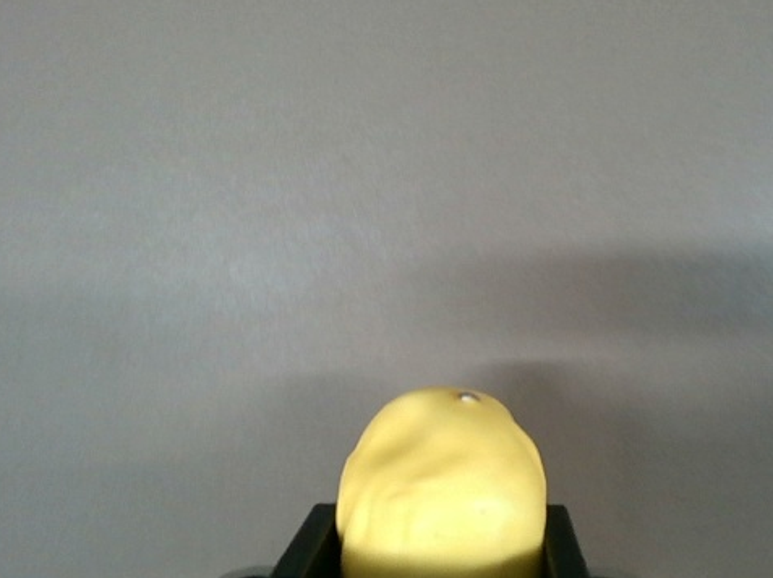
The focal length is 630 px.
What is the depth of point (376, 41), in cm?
21.8
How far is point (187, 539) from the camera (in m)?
0.235
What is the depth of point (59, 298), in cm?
22.8
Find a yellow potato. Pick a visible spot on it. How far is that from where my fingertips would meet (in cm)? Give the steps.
Where the fingertips would meet: at (440, 564), depth ≈ 16.4 cm
Yellow potato: at (439, 539), depth ≈ 13.6 cm
Ahead = object depth − fingertip depth = 13.6 − 16.4 = -2.8 cm
Right of the fingertips ≈ 0.2 cm
Down from the fingertips ≈ -1.6 cm
Total distance = √(ahead² + right² + down²) = √((-2.8)² + 0.2² + (-1.6)²) = 3.2 cm
